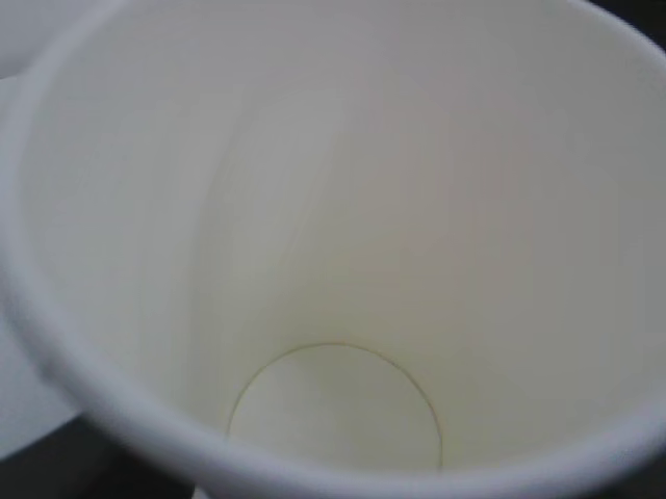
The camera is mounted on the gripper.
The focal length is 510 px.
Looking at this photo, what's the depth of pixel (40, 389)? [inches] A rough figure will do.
7 in.

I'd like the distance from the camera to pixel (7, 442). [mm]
169 mm.

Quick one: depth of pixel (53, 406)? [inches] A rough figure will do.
7 in.

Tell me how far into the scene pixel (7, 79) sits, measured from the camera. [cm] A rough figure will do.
37 cm.

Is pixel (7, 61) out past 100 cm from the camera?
Nope.

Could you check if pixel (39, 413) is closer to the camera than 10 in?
Yep.

